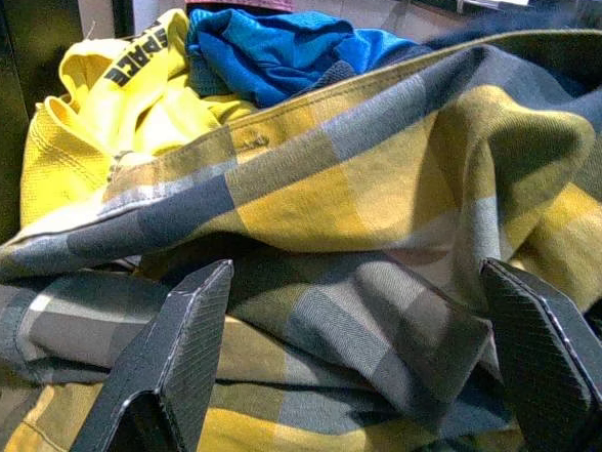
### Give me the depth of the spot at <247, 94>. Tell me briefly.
32.6 cm or so.

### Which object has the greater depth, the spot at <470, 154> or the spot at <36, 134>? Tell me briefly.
The spot at <36, 134> is deeper.

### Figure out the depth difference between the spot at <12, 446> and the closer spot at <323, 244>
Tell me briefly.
2.8 cm farther.

